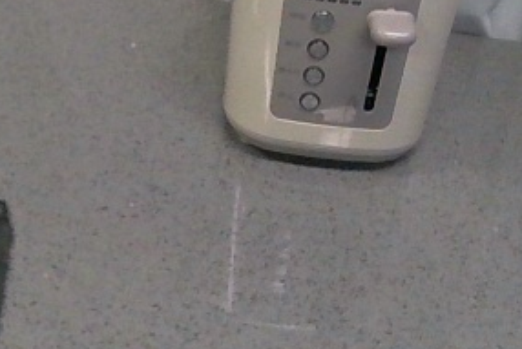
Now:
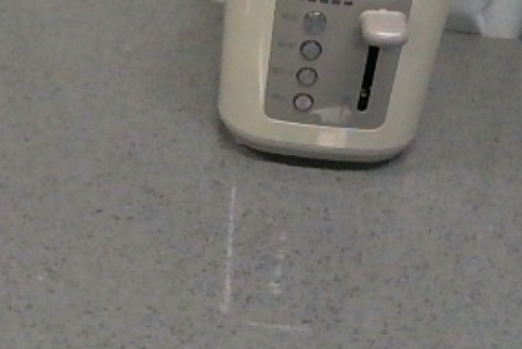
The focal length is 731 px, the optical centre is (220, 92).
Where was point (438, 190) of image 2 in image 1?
[444, 191]
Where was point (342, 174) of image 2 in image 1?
[347, 174]
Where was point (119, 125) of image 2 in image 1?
[124, 122]
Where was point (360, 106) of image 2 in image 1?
[366, 106]
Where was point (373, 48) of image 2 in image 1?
[380, 48]
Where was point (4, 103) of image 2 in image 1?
[9, 99]
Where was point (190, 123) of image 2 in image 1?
[195, 121]
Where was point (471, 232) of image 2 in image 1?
[477, 234]
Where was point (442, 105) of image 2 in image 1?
[448, 106]
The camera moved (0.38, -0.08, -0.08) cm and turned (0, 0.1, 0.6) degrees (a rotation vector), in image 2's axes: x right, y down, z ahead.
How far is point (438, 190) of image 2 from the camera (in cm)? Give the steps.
Match in image 1: (444, 191)
Lens distortion: small
Corrected for the turn = (444, 191) rotated by (0, -0.1, -0.6) degrees = (444, 189)
Disparity in x = 444 - 438 = 6 px, too small to triangulate
Depth by eye ≈ 52.9 cm
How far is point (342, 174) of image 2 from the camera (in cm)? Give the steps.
Match in image 1: (347, 174)
Lens distortion: small
Corrected for the turn = (347, 174) rotated by (0, -0.1, -0.6) degrees = (347, 173)
Disparity in x = 347 - 342 = 5 px, too small to triangulate
Depth by eye ≈ 53.8 cm
